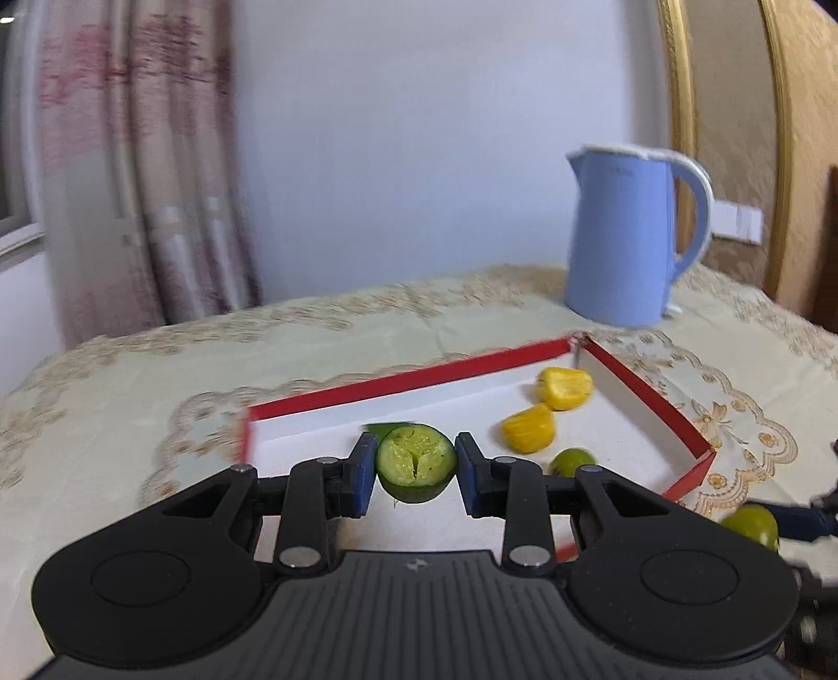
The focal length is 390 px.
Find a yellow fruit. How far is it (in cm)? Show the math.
Pixel: (528, 430)
Edges: (505, 441), (553, 421)
Size in the image = √((553 - 505)² + (441 - 421)²) = 52 px
Real size ≈ 3.9 cm
Distance from the camera = focal length · real size / size in the image = 390 · 3.9 / 52 = 29.2 cm
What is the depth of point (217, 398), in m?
0.37
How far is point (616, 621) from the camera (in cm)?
4.2
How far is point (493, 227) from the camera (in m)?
1.17
